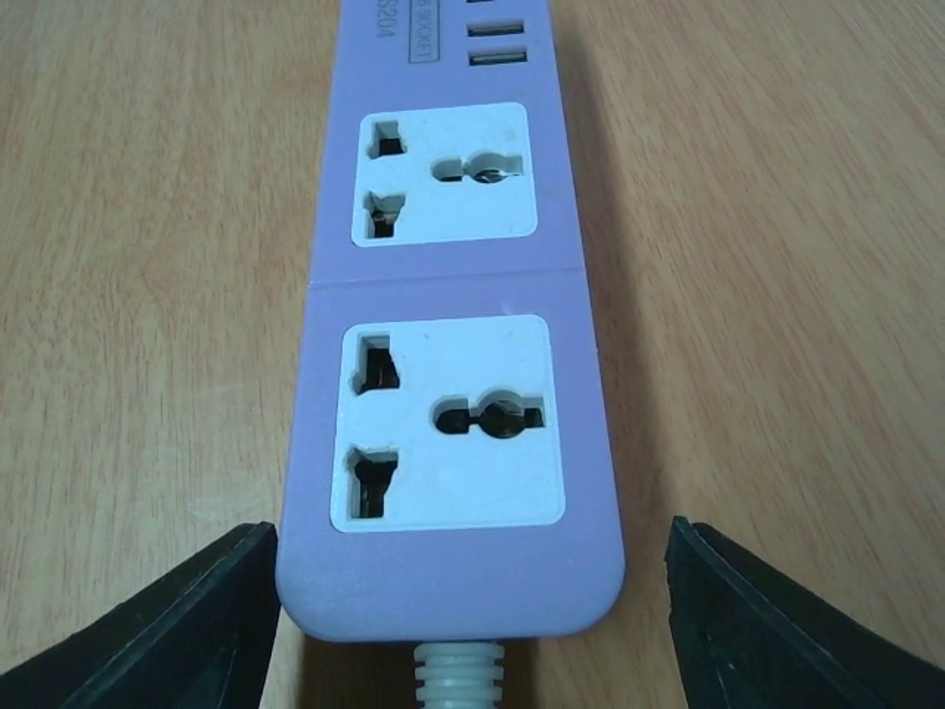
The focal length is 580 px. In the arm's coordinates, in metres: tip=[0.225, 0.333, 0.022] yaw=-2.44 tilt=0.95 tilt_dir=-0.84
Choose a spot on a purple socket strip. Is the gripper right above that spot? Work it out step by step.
Purple socket strip: at (421, 55)
Where the gripper would land: (472, 556)
Gap right in the image ≈ -0.010 m
Gap up in the image ≈ 0.103 m
Image right, in the arm's axes = (cos(yaw), sin(yaw)) = (cos(-2.44), sin(-2.44)) = (-0.764, -0.645)
Image up, in the arm's axes = (-sin(yaw), cos(yaw)) = (0.645, -0.764)
Move = gap right × image right + gap up × image up = -0.010 × (-0.764, -0.645) + 0.103 × (0.645, -0.764) = (0.074, -0.072) m
Target = tip + move = (0.225, 0.333) + (0.074, -0.072) = (0.299, 0.261) m
Distance to move = √(0.074² + (-0.072)²) = 0.103 m
Lined up (within 0.02 m)? 0.103 ≥ 0.02, so no
